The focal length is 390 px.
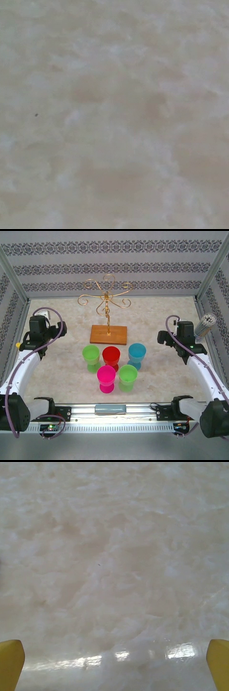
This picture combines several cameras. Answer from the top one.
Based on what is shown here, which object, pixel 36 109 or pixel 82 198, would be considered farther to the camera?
pixel 36 109

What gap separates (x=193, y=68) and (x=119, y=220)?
166 millimetres

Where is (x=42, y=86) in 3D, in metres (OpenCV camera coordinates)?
(-0.063, -0.024, 0.367)

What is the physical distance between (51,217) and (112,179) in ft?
0.180

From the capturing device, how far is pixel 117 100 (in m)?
0.359

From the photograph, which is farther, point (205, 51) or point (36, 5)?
point (36, 5)

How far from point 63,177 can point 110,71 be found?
0.113 m

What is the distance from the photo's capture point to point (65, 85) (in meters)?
0.368

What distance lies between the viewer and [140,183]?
31.5 cm

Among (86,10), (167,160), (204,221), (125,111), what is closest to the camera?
(204,221)

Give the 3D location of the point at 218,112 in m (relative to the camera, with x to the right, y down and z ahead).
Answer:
(0.095, -0.002, 0.351)

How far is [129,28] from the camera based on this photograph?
406 millimetres

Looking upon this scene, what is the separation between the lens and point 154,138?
33.7 centimetres

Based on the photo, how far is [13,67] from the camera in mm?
380

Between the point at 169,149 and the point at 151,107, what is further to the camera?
the point at 151,107

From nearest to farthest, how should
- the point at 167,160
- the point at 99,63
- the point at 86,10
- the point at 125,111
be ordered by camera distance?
the point at 167,160
the point at 125,111
the point at 99,63
the point at 86,10

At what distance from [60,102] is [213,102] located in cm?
13.8

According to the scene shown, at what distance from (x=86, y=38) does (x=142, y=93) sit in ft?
0.274

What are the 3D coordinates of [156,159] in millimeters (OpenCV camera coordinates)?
(35, 37, 327)

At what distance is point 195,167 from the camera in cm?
32.2

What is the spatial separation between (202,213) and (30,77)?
0.196 metres

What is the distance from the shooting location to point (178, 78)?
37.2 cm

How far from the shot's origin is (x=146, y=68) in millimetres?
378
